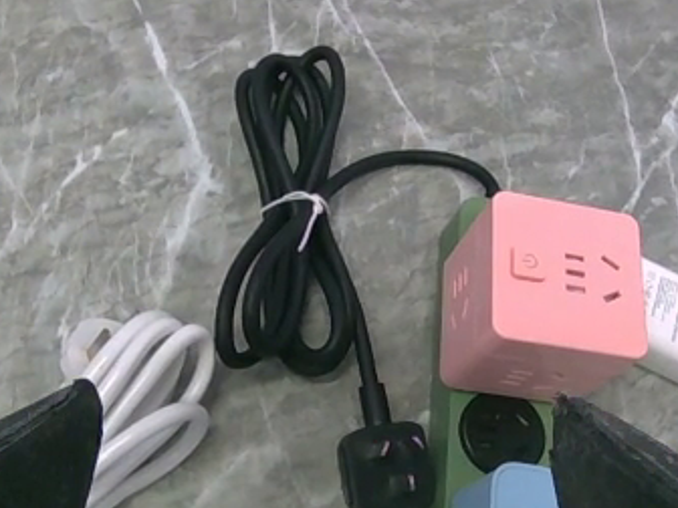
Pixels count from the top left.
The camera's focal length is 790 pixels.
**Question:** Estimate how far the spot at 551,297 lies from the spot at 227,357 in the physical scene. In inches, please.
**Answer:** Around 4.9 in.

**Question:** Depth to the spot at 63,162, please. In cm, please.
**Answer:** About 36.5 cm.

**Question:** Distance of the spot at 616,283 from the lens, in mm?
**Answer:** The camera is 285 mm from the spot at 616,283.

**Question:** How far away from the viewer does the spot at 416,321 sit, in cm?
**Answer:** I'd estimate 36.3 cm.

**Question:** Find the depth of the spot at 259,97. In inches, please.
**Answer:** It's 14.4 in away.

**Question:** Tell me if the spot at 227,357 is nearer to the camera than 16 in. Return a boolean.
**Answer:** true

